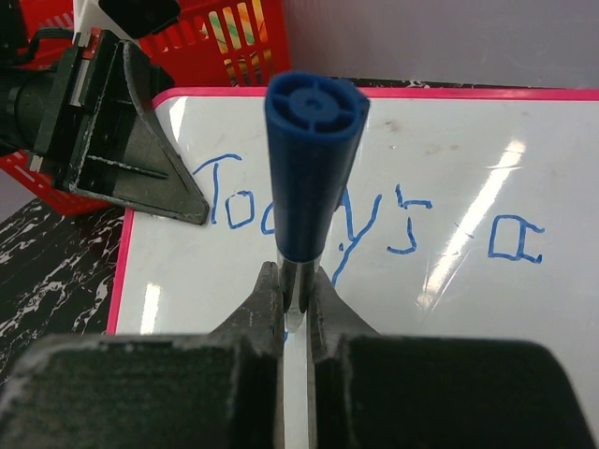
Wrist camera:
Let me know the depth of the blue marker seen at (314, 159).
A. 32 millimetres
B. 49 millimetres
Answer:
B. 49 millimetres
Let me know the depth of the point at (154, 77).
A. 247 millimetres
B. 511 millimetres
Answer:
A. 247 millimetres
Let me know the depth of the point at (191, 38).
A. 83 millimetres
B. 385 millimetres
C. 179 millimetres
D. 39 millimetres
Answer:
B. 385 millimetres
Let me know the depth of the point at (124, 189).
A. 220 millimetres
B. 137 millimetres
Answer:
A. 220 millimetres
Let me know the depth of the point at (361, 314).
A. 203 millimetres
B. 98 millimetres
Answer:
A. 203 millimetres
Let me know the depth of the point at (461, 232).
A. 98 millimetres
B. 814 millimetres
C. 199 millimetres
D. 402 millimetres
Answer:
C. 199 millimetres
